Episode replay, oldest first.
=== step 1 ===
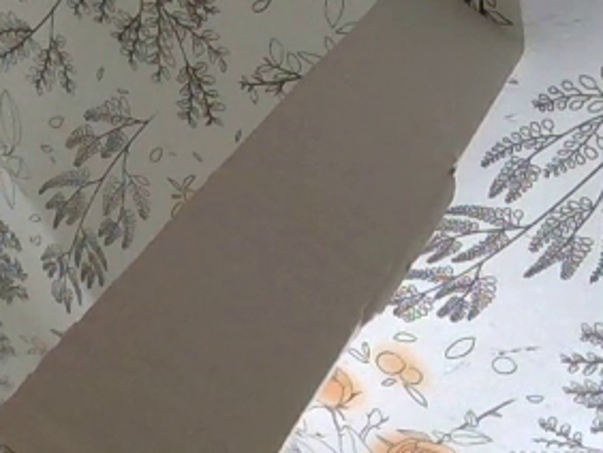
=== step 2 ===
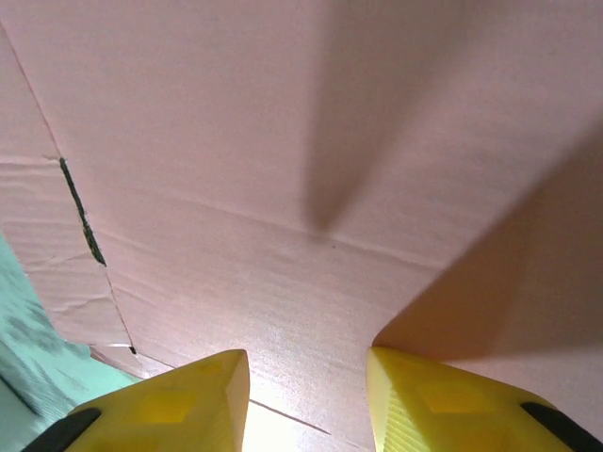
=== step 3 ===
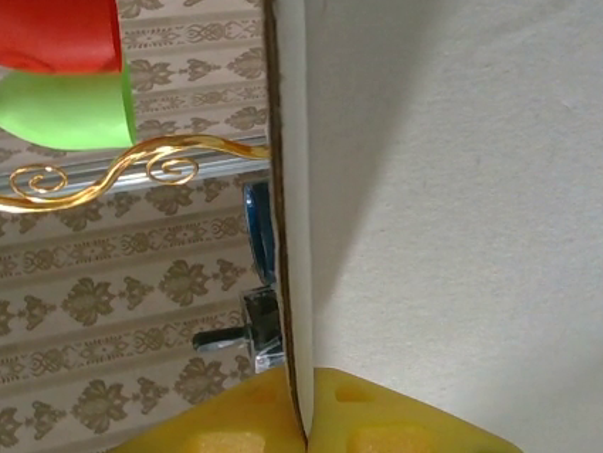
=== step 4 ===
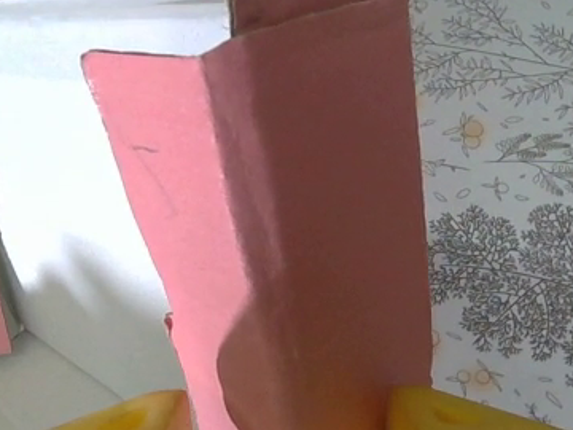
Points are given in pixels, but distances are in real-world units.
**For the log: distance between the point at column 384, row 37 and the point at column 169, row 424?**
5.6 centimeters

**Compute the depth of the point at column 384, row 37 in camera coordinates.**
7.6 centimeters

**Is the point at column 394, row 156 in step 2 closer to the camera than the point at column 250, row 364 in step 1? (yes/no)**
Yes

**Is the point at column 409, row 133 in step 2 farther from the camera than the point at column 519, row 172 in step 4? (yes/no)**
No

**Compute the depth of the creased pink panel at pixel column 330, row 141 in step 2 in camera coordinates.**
7.2 centimeters

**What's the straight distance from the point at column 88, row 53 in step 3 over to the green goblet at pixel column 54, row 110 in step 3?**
7.7 centimeters

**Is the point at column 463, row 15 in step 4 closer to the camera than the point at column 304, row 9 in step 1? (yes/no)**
No

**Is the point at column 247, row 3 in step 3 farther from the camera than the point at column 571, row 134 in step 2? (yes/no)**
Yes

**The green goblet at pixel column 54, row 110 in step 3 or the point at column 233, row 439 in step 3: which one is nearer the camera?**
The point at column 233, row 439 in step 3

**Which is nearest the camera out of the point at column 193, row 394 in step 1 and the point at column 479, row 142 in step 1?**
The point at column 193, row 394 in step 1

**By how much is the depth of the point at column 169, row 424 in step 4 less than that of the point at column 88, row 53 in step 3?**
26.2 centimeters

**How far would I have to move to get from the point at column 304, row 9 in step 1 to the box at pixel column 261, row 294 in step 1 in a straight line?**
9.7 centimeters

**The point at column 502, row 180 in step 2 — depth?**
6.2 centimeters

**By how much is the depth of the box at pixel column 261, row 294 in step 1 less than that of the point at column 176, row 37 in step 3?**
47.4 centimeters

